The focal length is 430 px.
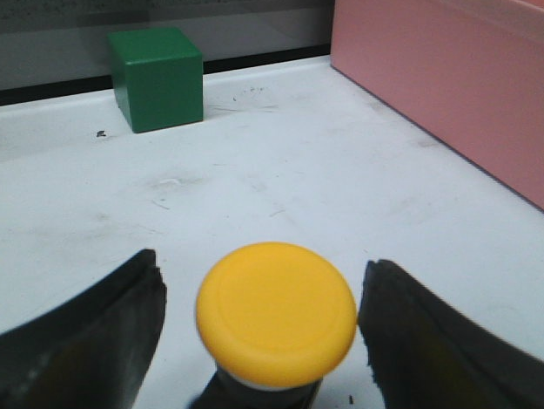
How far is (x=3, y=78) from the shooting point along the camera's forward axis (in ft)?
0.939

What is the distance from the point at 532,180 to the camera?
0.804 ft

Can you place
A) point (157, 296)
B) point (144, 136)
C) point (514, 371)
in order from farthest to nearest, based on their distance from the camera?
point (144, 136) → point (157, 296) → point (514, 371)

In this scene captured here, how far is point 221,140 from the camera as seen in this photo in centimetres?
28.5

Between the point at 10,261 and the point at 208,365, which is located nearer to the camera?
the point at 208,365

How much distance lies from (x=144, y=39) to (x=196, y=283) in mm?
170

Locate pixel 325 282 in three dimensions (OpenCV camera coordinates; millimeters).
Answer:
(13, 19, 105)

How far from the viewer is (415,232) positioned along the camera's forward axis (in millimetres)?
233

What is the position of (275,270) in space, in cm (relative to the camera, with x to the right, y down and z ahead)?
(0.1, 1.6, 10.6)

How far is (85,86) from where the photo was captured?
32.0 cm

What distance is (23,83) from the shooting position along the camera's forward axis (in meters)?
0.294

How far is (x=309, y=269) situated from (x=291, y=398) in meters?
0.032

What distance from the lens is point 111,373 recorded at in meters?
0.087

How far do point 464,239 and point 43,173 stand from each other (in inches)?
9.28

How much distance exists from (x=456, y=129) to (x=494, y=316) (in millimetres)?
129

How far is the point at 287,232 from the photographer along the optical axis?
0.739 ft

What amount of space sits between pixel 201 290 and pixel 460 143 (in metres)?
0.234

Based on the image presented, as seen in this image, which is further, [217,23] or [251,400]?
[217,23]

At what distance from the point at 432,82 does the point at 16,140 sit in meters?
0.267

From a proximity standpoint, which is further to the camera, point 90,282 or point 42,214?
point 42,214

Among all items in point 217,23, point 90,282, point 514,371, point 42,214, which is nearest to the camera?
point 514,371

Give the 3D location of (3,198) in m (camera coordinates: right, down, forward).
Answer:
(-0.140, -0.003, 0.225)

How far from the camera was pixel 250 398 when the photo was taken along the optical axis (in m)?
0.107
